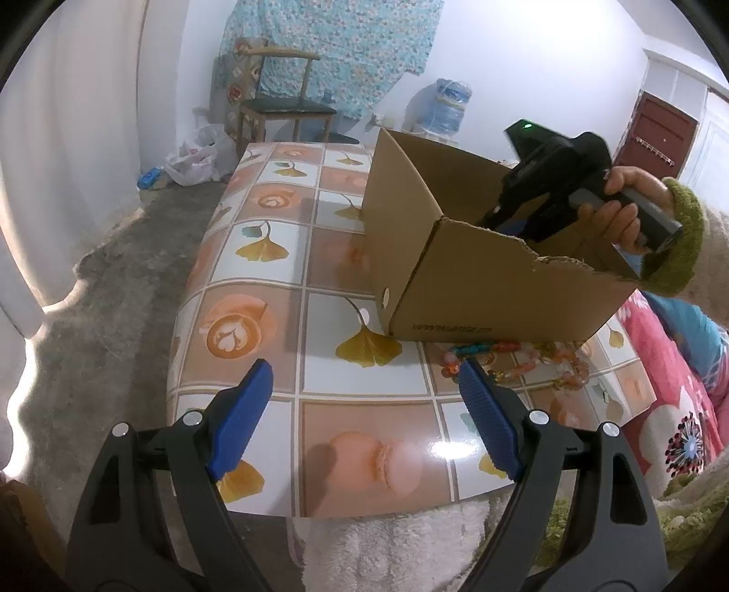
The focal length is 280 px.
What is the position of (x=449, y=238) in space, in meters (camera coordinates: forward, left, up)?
(0.159, -0.049, 0.031)

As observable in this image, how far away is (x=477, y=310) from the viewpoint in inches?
8.23

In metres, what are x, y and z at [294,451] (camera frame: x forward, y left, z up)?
(0.147, 0.044, -0.098)

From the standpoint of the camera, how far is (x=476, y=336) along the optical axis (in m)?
0.23

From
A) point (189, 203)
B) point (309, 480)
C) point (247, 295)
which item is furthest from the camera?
point (189, 203)

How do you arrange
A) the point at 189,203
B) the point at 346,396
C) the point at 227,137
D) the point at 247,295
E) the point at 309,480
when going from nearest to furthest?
the point at 309,480 → the point at 346,396 → the point at 247,295 → the point at 189,203 → the point at 227,137

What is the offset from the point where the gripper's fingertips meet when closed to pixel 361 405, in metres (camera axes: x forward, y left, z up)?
(0.050, 0.003, -0.044)

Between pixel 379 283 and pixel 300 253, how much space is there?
87 mm

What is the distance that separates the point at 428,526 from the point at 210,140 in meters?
1.83

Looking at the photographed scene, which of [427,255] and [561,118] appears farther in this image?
[561,118]

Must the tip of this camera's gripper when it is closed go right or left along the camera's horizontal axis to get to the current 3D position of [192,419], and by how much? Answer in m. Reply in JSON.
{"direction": "left", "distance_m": 0.052}

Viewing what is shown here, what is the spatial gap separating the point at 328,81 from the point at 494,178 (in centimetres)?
175.5

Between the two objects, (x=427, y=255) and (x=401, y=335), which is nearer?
(x=427, y=255)

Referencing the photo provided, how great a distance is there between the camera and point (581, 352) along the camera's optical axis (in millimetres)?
270

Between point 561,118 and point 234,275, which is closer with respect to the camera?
point 234,275

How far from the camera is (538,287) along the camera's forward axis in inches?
7.57

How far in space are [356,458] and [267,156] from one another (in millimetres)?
500

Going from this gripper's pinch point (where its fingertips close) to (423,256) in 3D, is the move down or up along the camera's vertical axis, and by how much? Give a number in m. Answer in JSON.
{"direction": "up", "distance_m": 0.056}

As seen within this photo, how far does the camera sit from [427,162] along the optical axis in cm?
34.0

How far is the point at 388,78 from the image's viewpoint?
152.6 centimetres

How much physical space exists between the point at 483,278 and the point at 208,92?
204.8 centimetres

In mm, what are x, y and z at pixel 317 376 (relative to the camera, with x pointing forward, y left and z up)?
(188, 34, -61)

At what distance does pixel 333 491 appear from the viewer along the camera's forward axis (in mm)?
135

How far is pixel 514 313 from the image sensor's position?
0.22m

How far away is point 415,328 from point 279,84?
78.33 inches

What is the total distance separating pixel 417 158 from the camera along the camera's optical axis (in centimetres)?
33.7

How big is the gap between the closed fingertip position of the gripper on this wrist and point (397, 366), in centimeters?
8.8
